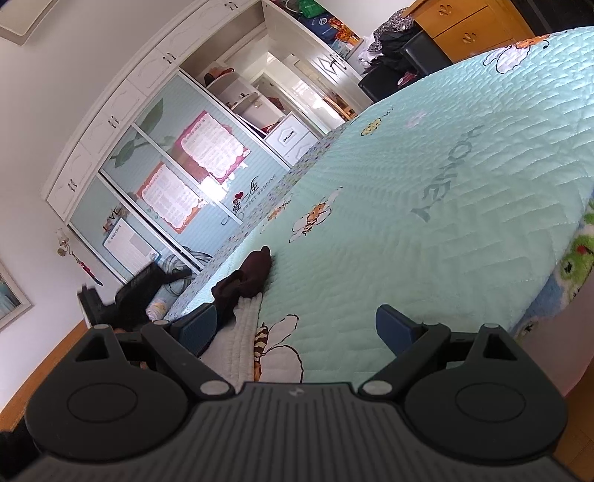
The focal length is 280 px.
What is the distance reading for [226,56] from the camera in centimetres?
275.4

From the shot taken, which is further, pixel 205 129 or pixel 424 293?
pixel 205 129

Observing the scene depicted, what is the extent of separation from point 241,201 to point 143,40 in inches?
83.95

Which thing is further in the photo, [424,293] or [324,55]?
[324,55]

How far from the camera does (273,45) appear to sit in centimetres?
294.6

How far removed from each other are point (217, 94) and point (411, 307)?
3127 millimetres

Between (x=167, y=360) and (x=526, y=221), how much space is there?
0.178m

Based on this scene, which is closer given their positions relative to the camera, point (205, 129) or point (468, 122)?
point (468, 122)

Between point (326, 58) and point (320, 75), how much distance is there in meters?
0.378

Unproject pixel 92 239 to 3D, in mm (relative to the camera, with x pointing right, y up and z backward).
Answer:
(-2163, 72, -2308)

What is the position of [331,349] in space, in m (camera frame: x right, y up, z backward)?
(0.023, -0.075, -0.192)

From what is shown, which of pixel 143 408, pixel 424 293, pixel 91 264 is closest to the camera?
pixel 143 408

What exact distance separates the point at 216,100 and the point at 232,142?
0.476 meters

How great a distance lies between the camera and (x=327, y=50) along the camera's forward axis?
249.9 centimetres

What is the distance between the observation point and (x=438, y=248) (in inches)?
6.78

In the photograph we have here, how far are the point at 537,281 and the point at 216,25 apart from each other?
3346mm

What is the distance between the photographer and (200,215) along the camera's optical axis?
2516 millimetres

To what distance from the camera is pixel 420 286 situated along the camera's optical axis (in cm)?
16.4

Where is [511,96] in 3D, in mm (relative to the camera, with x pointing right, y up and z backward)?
(222, 158, -195)

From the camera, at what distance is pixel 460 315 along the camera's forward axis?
12.3 centimetres

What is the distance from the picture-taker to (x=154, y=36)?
1.999m

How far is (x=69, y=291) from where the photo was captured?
1.732m

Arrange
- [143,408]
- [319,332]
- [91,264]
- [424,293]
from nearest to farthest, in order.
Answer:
[143,408]
[424,293]
[319,332]
[91,264]
